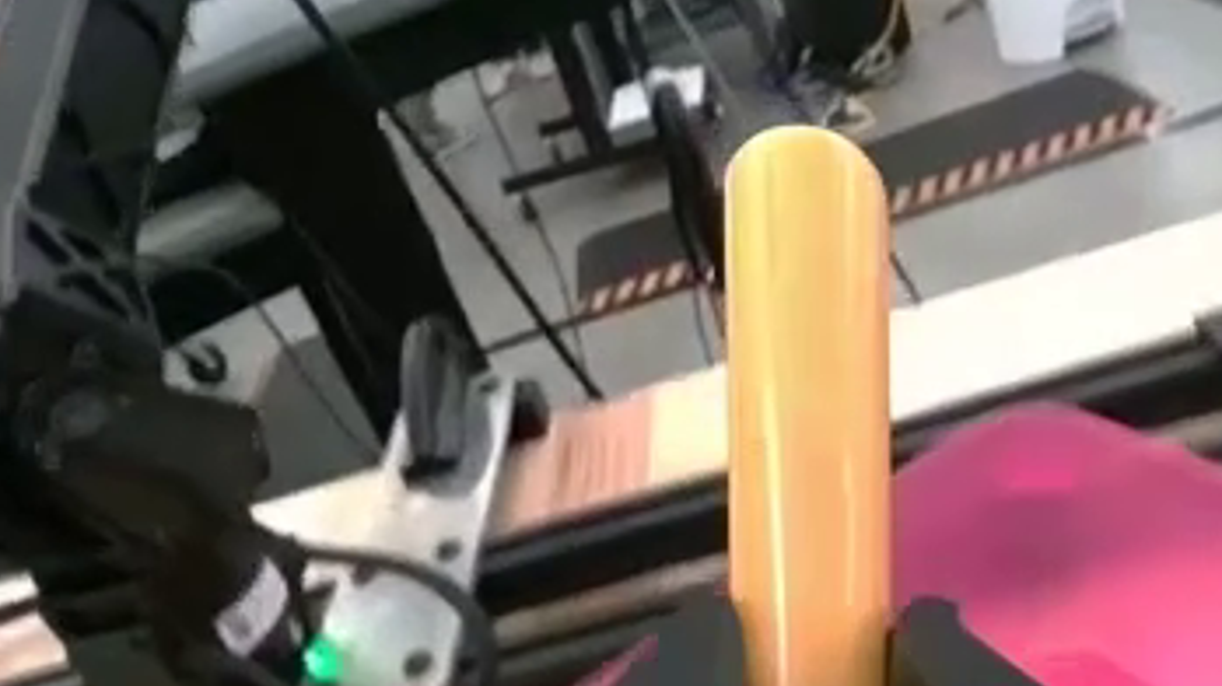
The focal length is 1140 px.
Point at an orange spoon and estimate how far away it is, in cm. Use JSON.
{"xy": [807, 488], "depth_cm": 10.5}
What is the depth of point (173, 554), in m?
0.295
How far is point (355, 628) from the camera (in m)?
0.350
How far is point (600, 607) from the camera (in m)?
0.343
